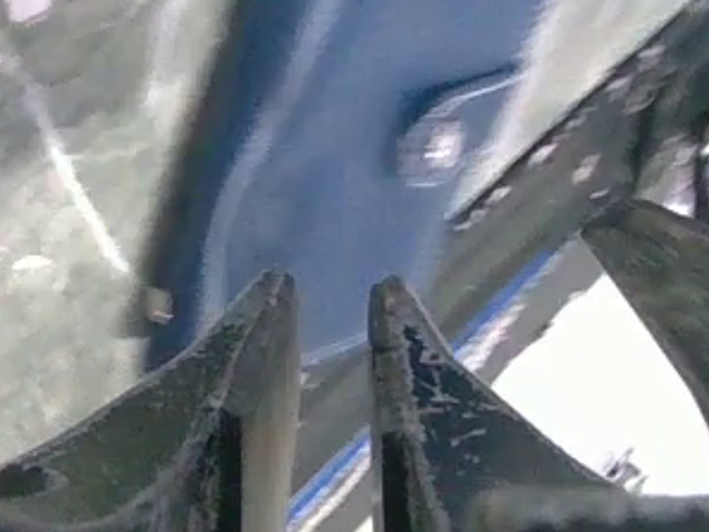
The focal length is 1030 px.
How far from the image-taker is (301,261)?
19.7 centimetres

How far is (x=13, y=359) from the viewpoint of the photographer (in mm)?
174

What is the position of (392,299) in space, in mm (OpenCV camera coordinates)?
(5, 4, 130)

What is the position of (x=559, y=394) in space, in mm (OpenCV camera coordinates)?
(98, 60, 499)

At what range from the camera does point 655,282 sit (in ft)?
0.462

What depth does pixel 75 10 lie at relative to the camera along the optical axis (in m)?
0.138

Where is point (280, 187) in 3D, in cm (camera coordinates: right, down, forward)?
(-1.3, -1.4, 17.9)

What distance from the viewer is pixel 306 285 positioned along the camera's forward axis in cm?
20.2

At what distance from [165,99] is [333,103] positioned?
0.029m

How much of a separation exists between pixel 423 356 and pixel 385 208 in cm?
10.0

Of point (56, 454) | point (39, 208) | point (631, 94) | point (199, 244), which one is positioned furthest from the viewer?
point (631, 94)

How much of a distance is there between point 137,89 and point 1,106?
2.4cm

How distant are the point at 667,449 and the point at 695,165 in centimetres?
45.0

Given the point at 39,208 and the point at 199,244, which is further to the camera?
the point at 199,244

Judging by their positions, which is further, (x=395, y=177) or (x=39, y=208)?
(x=395, y=177)

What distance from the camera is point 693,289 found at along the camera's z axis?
0.135m

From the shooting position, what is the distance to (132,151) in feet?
0.541

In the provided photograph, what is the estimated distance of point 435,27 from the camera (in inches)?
7.16

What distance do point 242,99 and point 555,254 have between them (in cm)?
21.2

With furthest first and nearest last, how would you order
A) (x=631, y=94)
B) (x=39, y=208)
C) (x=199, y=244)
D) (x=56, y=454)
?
(x=631, y=94), (x=199, y=244), (x=39, y=208), (x=56, y=454)

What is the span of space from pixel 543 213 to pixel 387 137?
152 mm

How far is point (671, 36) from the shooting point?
328 millimetres
